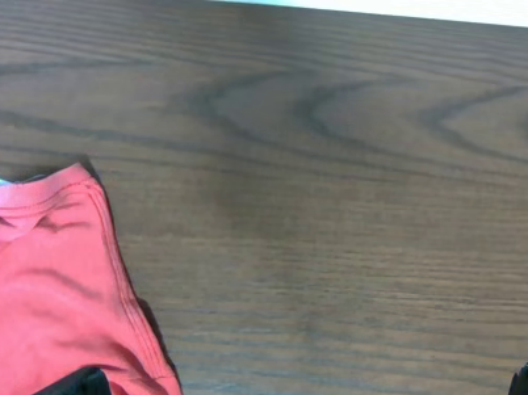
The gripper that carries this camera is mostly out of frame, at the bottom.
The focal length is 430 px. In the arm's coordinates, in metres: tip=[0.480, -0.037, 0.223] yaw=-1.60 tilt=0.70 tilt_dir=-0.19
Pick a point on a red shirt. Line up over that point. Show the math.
Red shirt: pixel (122, 365)
Where the gripper would land: (266, 352)
Error right in the image ≈ -0.100 m
Error up in the image ≈ -0.011 m
Image right, in the arm's axes = (cos(yaw), sin(yaw)) = (cos(-1.60), sin(-1.60)) = (-0.029, -1.000)
Image up, in the arm's axes = (-sin(yaw), cos(yaw)) = (1.000, -0.029)
Move = error right * image right + error up * image up = -0.100 * (-0.029, -1.000) + (-0.011) * (1.000, -0.029) = (-0.008, 0.100) m
Target = tip + move = (0.480, -0.037) + (-0.008, 0.100) = (0.472, 0.063) m
Length of the move = sqrt((-0.008)^2 + 0.100^2) = 0.100 m
Lined up before the move (within 0.02 m)? 0.100 >= 0.02, so no
